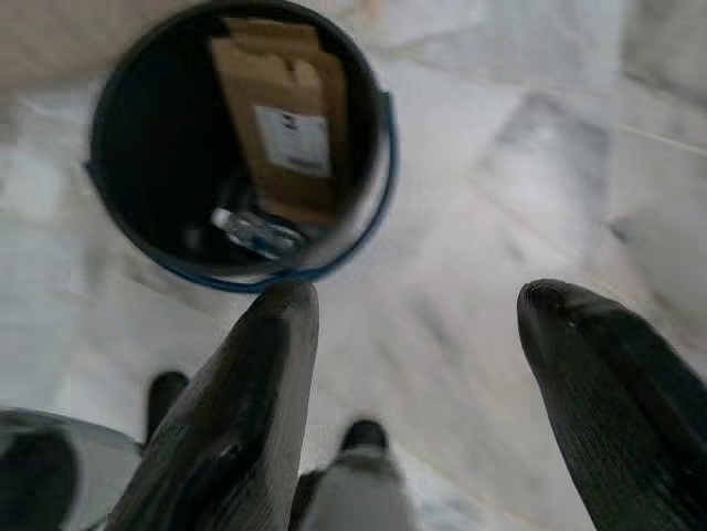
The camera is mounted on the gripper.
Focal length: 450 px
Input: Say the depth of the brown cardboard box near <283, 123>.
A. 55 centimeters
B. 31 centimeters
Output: A
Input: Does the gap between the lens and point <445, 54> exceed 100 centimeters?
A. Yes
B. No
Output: B
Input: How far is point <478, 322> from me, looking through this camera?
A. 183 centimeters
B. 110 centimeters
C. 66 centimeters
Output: C
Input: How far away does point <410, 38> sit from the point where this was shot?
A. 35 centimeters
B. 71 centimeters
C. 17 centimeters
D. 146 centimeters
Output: B
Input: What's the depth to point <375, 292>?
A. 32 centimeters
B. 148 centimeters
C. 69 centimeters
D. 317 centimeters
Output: C
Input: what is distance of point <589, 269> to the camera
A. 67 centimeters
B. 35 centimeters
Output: A
